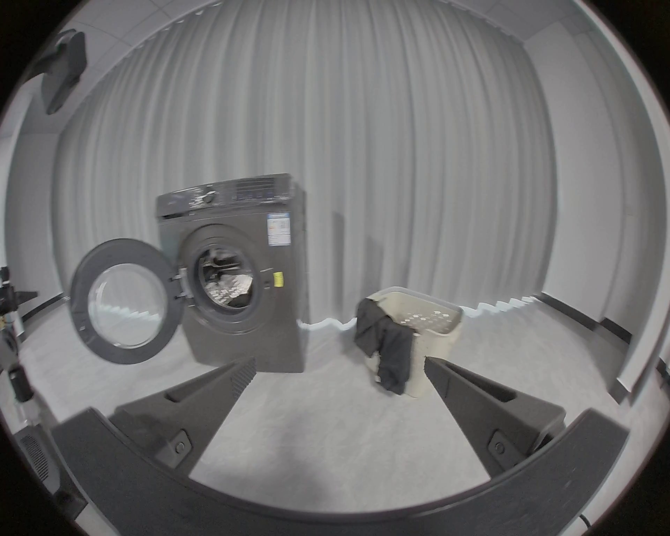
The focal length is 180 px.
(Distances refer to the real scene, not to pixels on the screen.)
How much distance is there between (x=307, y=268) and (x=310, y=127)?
79.0 centimetres

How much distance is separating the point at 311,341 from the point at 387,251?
693mm

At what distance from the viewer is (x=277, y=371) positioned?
76.1 cm

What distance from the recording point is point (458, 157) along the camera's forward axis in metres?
0.862

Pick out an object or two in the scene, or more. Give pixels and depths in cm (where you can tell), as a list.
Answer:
- black clothes [384,345]: 63.5 cm
- basket [425,327]

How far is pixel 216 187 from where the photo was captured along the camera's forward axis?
53.2 centimetres

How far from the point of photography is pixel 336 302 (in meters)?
1.148

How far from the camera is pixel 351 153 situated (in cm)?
86.6

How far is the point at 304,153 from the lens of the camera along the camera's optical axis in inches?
33.87

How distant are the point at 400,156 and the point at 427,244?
21.54 inches

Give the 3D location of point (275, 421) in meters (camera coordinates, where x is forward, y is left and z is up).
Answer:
(0.531, 0.226, -0.578)

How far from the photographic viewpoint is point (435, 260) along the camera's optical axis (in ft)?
3.466

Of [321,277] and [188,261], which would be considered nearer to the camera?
[188,261]

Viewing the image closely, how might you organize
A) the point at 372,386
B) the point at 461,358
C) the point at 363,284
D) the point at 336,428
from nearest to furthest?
the point at 336,428 → the point at 372,386 → the point at 461,358 → the point at 363,284

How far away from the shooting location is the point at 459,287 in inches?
43.55

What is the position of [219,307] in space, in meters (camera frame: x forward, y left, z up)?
(0.713, 0.517, -0.178)

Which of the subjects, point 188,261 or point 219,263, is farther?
point 219,263

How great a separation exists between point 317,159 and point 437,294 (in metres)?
1.129
